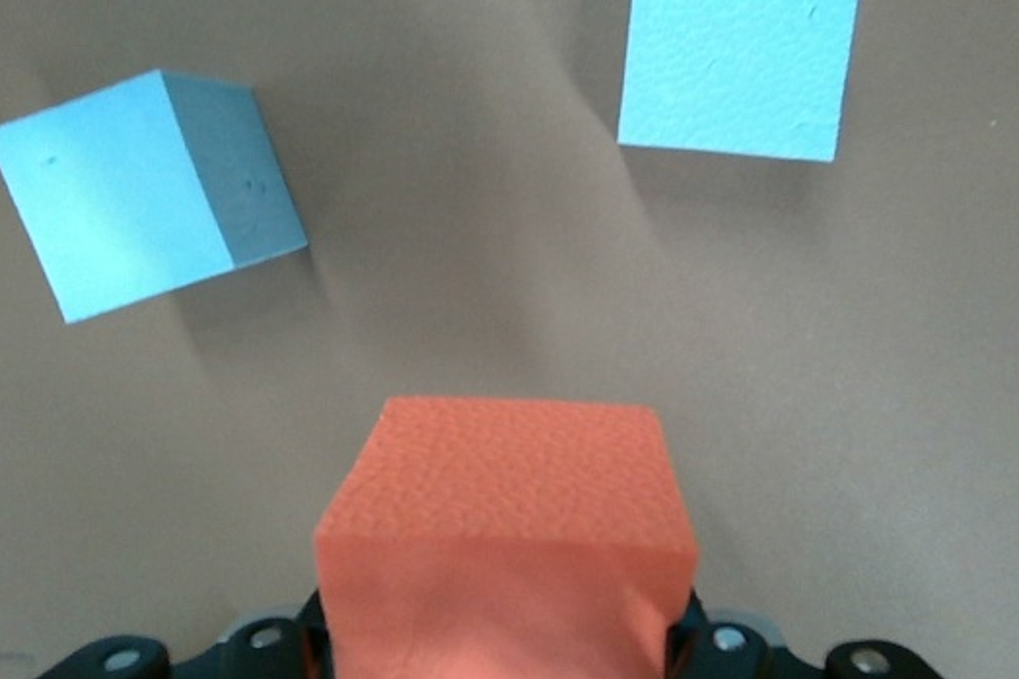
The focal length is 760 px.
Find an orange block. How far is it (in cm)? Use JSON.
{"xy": [508, 545], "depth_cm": 11.4}
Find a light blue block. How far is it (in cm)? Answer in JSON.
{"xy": [741, 6], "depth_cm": 19.9}
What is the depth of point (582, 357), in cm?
28.6
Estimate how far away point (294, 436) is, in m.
0.301
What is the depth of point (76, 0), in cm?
27.1
